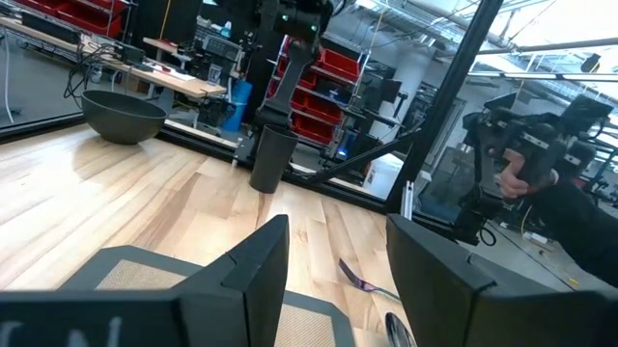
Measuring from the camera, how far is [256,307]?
66 mm

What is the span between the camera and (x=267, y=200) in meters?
0.63

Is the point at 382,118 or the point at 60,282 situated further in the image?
the point at 382,118

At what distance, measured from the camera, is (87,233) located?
352mm

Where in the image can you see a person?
(584, 224)

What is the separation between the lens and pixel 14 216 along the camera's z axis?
0.34 meters

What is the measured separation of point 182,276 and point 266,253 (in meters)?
0.32

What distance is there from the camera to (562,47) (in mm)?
4254

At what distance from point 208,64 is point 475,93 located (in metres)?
4.25

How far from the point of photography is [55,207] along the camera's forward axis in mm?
371

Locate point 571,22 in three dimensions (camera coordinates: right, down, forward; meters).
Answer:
(3.421, -2.032, 4.083)

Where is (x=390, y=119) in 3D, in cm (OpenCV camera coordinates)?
(107.1, -78.1, 424.0)

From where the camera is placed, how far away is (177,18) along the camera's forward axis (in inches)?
166.21

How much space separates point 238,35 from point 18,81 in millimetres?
2440

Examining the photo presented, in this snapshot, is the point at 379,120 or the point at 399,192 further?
the point at 379,120

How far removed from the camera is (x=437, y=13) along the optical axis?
4746 mm

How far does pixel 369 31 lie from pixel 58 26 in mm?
4111

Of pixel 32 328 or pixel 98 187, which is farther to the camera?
pixel 98 187
